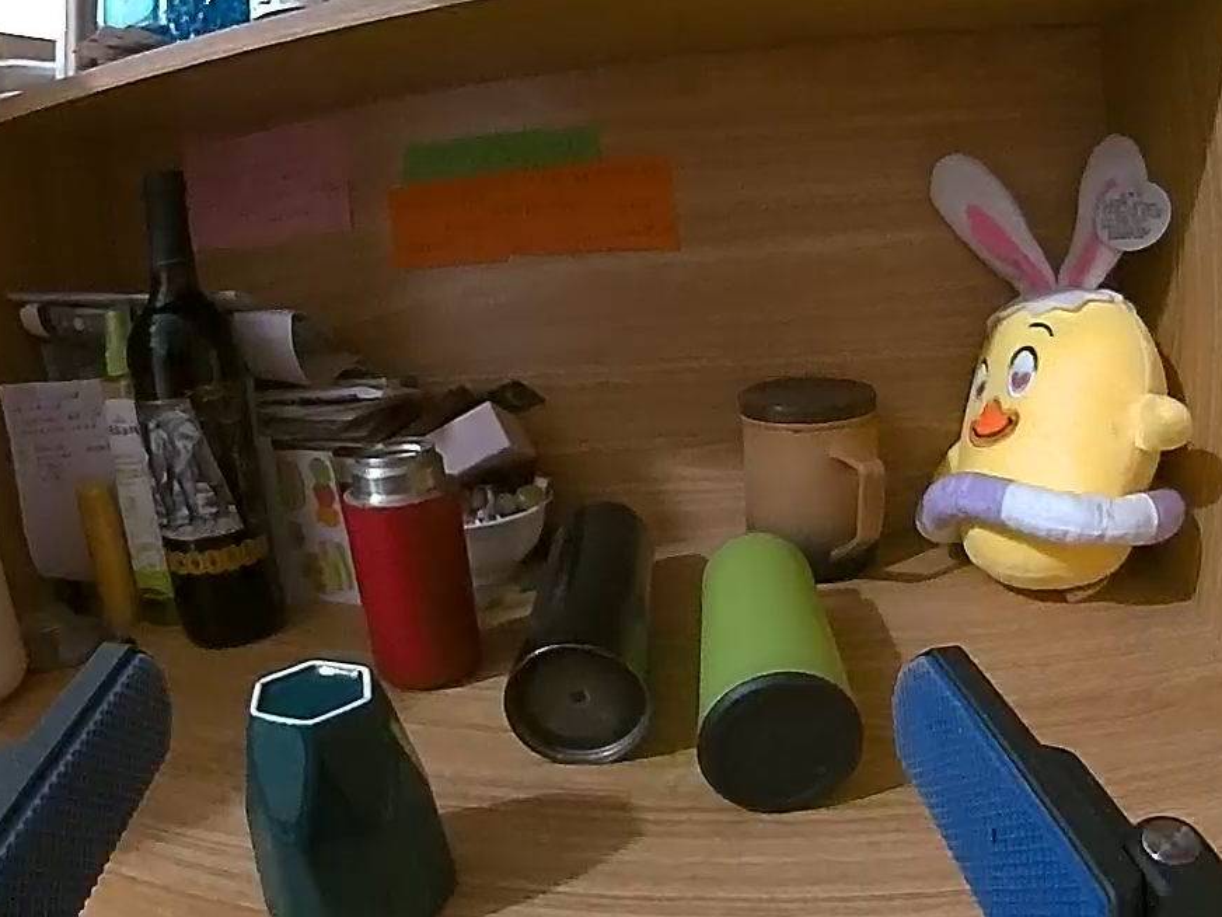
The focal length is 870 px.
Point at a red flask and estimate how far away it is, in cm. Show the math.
Location: (400, 504)
Endpoints: (390, 445), (438, 686)
Span in pixels = sqrt((438 - 390)^2 + (686 - 445)^2) = 246 px
True span: about 13.1 cm
Distance = focal length * true span / span in pixels = 870 * 13.1 / 246 = 46.3 cm
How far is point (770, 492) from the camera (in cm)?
51.8
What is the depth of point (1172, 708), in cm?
30.9
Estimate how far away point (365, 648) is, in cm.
50.6
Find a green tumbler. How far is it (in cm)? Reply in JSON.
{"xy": [781, 725], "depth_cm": 30.5}
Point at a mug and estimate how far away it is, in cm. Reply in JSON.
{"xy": [812, 428], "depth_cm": 49.1}
